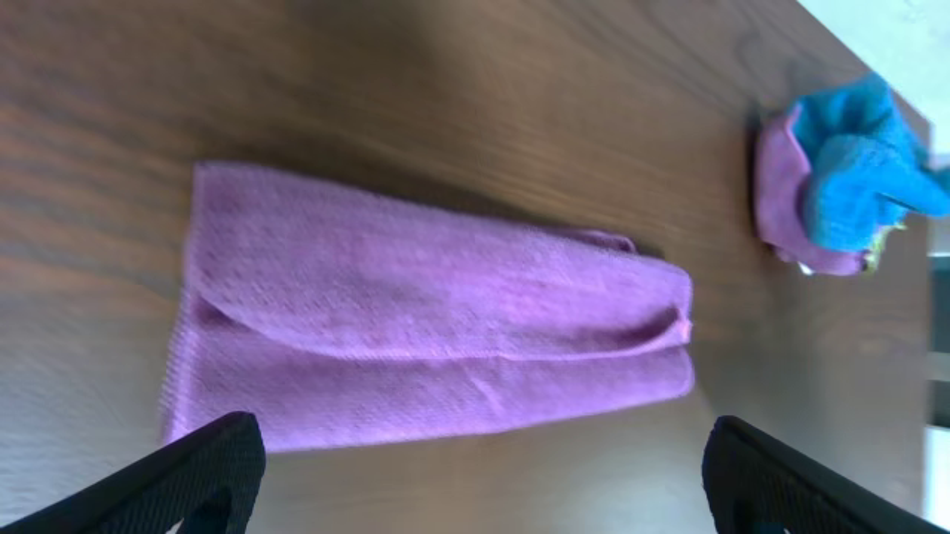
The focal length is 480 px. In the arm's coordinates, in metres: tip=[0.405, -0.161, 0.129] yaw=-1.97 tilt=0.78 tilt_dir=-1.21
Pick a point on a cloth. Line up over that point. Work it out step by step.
Cloth: pixel (394, 319)
Going straight down, the gripper lands at: (307, 363)
Error right in the image ≈ 0.034 m
Error up in the image ≈ 0.017 m
Image right, in the arm's axes = (cos(yaw), sin(yaw)) = (cos(-1.97), sin(-1.97)) = (-0.389, -0.921)
Image up, in the arm's axes = (-sin(yaw), cos(yaw)) = (0.921, -0.389)
Move = error right · image right + error up · image up = 0.034 · (-0.389, -0.921) + 0.017 · (0.921, -0.389) = (0.002, -0.038) m
Goal = tip + move = (0.405, -0.161) + (0.002, -0.038) = (0.407, -0.199) m
Length of the move = √(0.002² + (-0.038)²) = 0.038 m
Lined up before the move (within 0.02 m)? 0.038 ≥ 0.02, so no
